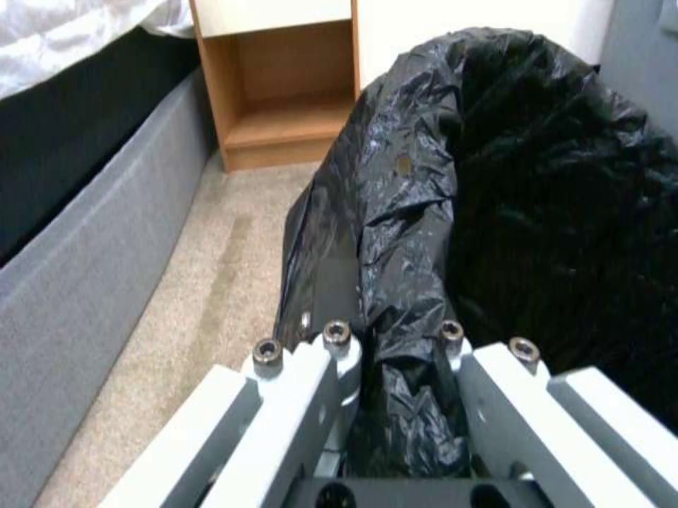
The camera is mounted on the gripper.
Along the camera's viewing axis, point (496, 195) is 194 mm out.
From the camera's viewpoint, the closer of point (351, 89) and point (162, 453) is point (162, 453).
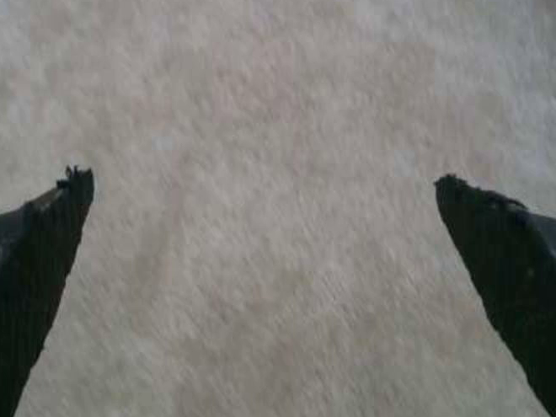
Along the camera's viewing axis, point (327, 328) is 293 mm out.
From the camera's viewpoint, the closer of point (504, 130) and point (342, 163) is point (342, 163).
